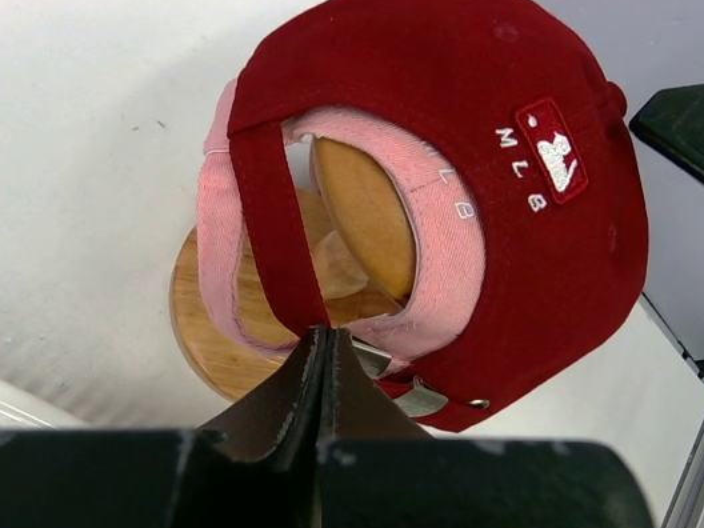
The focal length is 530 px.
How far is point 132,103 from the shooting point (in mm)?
351

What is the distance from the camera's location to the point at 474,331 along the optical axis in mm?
154

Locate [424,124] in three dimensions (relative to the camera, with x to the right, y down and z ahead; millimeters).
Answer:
(20, -38, 146)

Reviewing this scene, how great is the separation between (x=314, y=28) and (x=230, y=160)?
0.051m

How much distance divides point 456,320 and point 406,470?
0.123 meters

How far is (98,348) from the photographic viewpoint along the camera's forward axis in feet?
0.995

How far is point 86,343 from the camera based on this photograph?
30.2 centimetres

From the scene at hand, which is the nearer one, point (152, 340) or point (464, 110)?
point (464, 110)

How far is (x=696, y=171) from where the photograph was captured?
16.6 centimetres

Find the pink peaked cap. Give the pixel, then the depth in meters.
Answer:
(448, 238), 0.146 meters

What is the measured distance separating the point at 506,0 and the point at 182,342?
0.817ft

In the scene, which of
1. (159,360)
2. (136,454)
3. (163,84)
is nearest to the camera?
(136,454)

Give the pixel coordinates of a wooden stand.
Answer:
(212, 338)

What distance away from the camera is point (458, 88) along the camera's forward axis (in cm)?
14.9

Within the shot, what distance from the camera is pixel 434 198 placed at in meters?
0.145

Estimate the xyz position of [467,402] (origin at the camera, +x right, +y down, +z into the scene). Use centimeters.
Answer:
(3.7, 4.4, 16.7)

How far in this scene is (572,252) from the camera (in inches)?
6.11

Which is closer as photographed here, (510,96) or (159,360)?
(510,96)

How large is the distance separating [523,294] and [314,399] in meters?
0.085
